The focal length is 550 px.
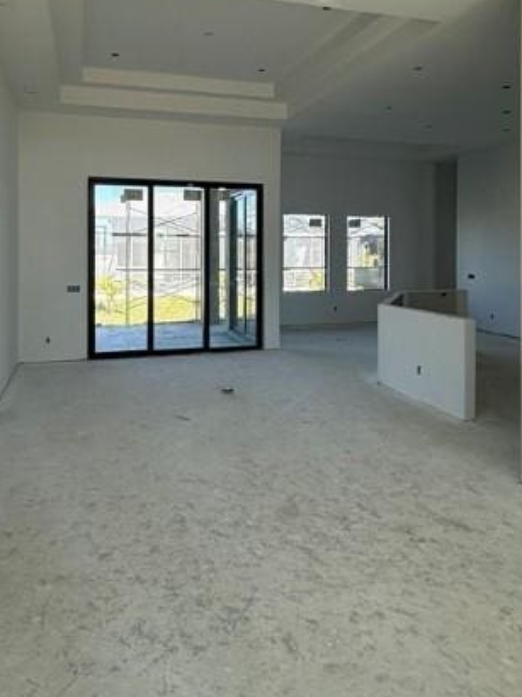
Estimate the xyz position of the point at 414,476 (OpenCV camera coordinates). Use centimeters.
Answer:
(98, 79, 385)

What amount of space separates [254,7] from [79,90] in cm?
264

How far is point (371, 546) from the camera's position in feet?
9.76

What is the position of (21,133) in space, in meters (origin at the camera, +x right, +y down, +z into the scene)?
(-3.04, -2.74, 6.41)

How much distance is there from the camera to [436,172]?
1144 cm

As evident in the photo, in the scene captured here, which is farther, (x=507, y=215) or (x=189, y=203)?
(x=507, y=215)

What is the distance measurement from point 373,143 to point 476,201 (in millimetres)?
2292

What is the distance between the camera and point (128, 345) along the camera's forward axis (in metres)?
7.62

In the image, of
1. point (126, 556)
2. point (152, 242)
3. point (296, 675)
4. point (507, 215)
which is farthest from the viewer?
point (507, 215)

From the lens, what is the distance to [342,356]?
780cm

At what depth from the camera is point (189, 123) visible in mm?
6966

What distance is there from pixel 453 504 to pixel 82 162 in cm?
577

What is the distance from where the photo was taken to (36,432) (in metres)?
4.44

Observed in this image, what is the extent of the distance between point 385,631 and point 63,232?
5994 millimetres

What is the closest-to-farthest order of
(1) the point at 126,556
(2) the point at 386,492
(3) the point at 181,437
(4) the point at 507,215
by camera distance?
(1) the point at 126,556 < (2) the point at 386,492 < (3) the point at 181,437 < (4) the point at 507,215

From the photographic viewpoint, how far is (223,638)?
2273 mm

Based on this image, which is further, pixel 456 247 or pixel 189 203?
pixel 456 247

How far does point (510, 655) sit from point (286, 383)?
4068 mm

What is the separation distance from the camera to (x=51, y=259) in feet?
22.5

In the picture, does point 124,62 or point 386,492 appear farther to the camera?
point 124,62

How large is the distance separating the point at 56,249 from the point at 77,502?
4431mm

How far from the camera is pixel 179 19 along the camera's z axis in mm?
4530

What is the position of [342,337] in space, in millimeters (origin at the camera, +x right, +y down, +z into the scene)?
(1348, -274, 9412)
